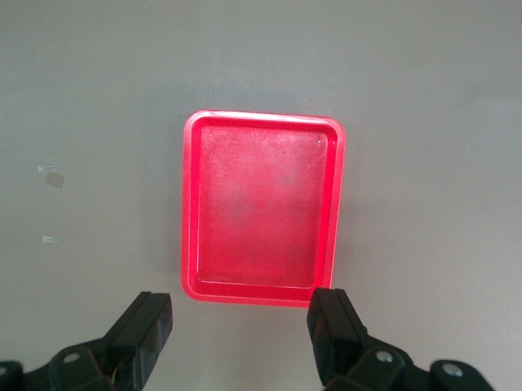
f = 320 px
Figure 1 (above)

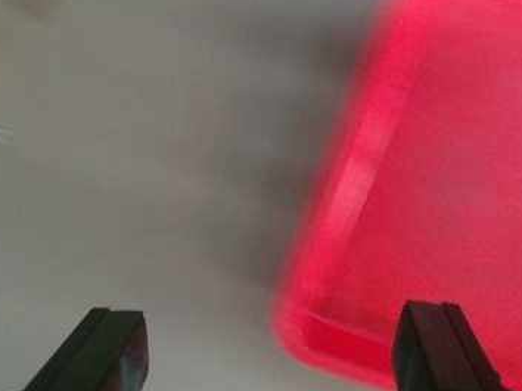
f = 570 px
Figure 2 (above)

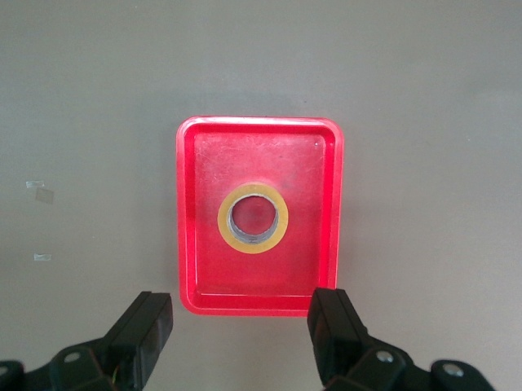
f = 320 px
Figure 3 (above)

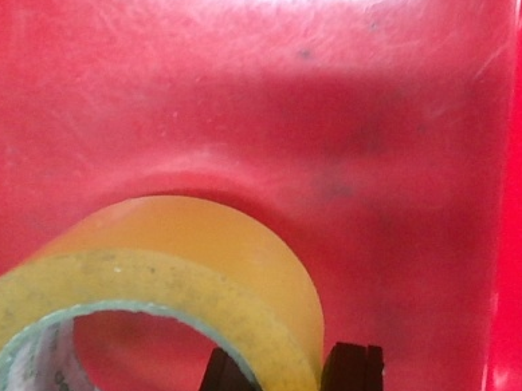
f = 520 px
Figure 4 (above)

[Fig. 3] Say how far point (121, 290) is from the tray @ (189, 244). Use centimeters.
It comes to 16.1cm.

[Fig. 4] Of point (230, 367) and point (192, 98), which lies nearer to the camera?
Should be point (230, 367).

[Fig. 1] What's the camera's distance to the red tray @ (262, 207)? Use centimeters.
Close to 56.6cm.

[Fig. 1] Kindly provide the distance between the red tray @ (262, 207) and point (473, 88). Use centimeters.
Just about 41.4cm.

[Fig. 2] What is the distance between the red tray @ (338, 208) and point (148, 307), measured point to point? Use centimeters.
About 19.5cm, straight-line.

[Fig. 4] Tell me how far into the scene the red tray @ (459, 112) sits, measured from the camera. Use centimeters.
It's 18.4cm away.

